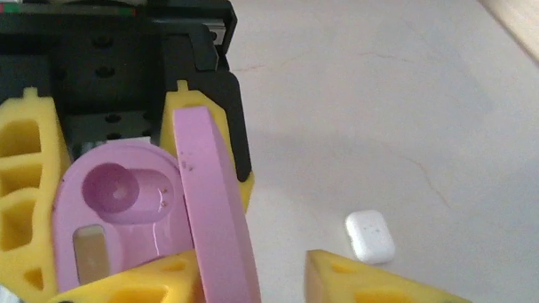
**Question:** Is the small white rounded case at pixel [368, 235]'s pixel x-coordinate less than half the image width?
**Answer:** no

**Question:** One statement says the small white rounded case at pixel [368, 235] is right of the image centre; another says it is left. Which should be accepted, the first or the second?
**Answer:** the first

